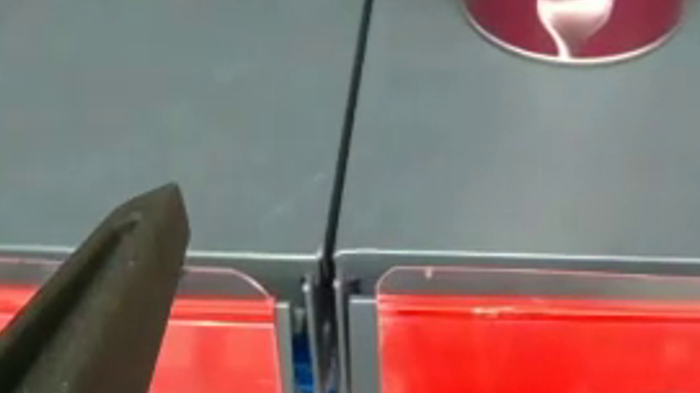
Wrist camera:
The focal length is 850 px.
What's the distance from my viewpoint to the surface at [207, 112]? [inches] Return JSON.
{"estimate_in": 9.8}
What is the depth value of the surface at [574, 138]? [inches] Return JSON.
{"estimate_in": 9.0}
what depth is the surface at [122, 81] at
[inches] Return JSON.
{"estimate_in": 10.2}
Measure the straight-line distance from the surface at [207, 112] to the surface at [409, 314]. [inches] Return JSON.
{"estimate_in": 3.5}
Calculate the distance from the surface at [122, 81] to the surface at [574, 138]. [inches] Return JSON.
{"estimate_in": 5.2}
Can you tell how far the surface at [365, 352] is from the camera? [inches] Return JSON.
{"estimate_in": 8.1}
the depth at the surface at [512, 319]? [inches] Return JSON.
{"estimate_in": 7.6}
